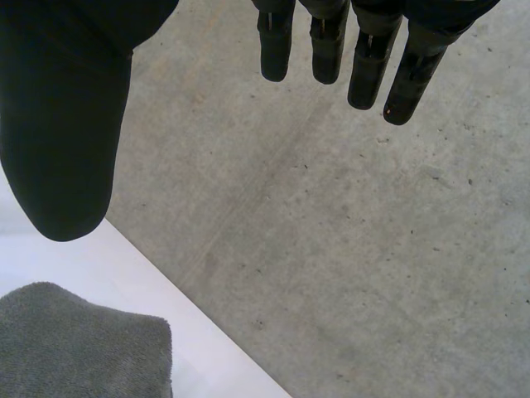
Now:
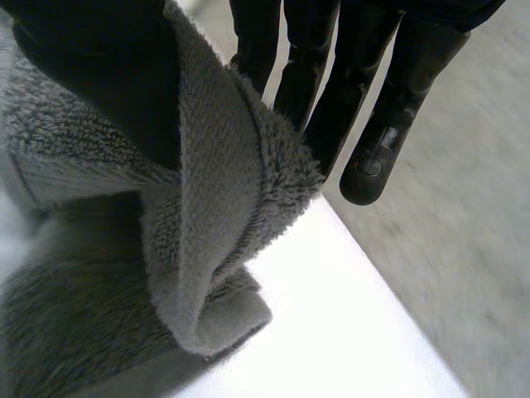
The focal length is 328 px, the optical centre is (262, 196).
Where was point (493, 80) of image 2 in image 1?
[296, 198]
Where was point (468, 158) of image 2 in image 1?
[295, 259]
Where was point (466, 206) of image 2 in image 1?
[303, 295]
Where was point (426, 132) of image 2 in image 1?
[263, 243]
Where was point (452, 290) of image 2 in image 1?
[310, 362]
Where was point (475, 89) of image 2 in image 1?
[287, 206]
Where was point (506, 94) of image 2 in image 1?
[306, 207]
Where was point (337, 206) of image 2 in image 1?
[212, 315]
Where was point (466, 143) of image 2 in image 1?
[291, 248]
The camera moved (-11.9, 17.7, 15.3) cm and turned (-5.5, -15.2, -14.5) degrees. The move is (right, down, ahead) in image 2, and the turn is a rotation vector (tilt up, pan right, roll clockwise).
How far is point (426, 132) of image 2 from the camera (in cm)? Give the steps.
In image 1: (263, 243)
Lens distortion: small
With the camera's turn undone = (263, 243) rotated by (5.5, 15.2, 14.5) degrees = (343, 222)
Disparity in y = 222 - 132 = 90 px
Pixels from centre = 222 - 196 = 26 px
Depth = (focal length · move down - pixels from centre · move ahead) / disparity = (328 · 17.7 - 26 · 15.3) / 90 = (5805.6 - 397.8) / 90 = 5407.8 / 90 = 60.1 cm
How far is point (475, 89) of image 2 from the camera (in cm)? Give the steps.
In image 1: (287, 206)
Lens distortion: small
With the camera's turn undone = (287, 206) rotated by (5.5, 15.2, 14.5) degrees = (378, 192)
Disparity in y = 192 - 89 = 103 px
Pixels from centre = 192 - 196 = -4 px
Depth = (focal length · move down - pixels from centre · move ahead) / disparity = (328 · 17.7 - (-4) · 15.3) / 103 = (5805.6 - (-61.2)) / 103 = 5866.8 / 103 = 57.0 cm
